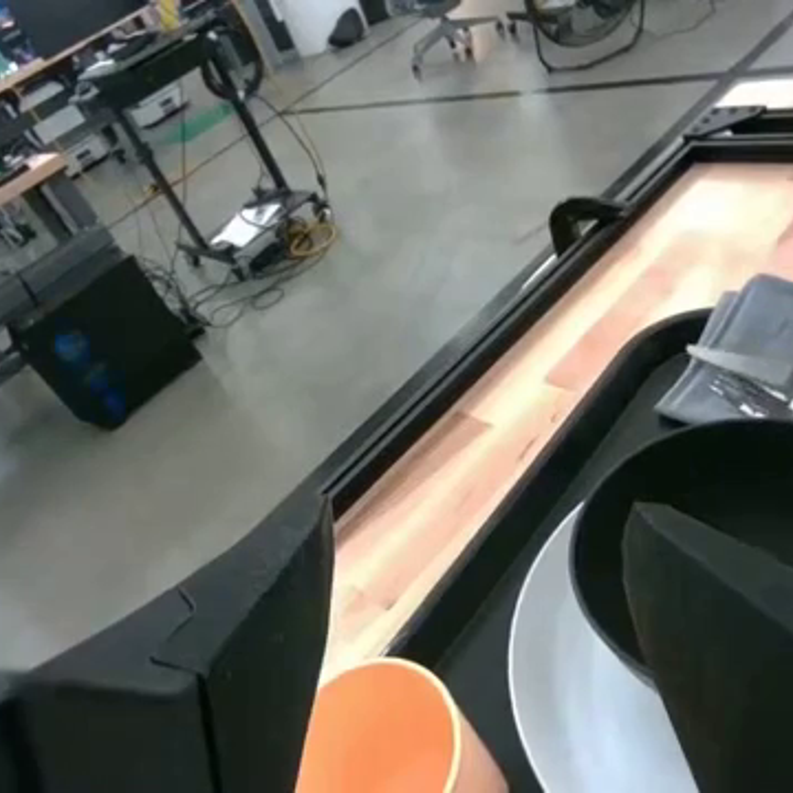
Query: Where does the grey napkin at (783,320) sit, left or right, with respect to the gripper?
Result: right
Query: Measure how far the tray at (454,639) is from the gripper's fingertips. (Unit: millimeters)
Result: approx. 331 mm
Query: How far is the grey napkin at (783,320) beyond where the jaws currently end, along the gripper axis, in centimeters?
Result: approx. 36.2 cm
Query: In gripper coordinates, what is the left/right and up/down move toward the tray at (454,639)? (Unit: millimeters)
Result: right: 13 mm / down: 218 mm
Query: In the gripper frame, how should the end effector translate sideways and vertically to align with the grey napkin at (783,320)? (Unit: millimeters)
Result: right: 231 mm / down: 53 mm
